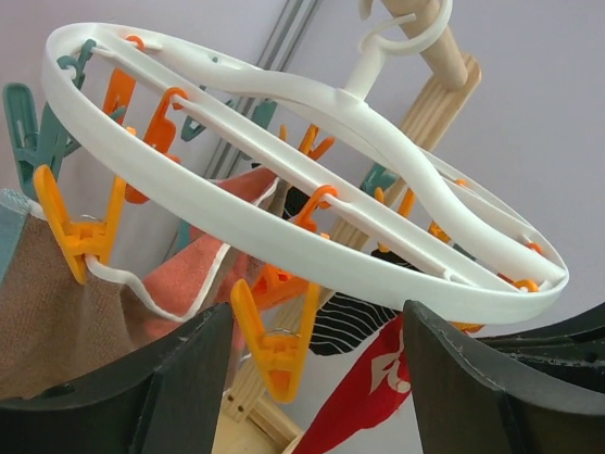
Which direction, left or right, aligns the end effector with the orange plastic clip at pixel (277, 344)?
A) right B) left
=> B) left
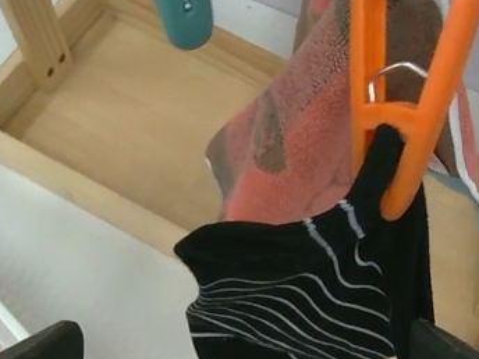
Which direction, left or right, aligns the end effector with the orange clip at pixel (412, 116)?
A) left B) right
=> B) right
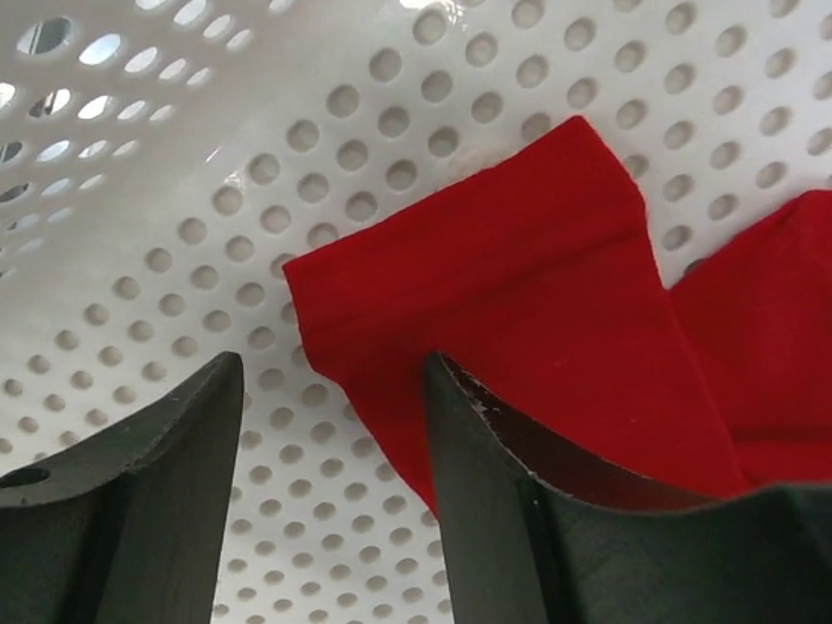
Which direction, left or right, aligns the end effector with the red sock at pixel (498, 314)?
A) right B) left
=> A) right
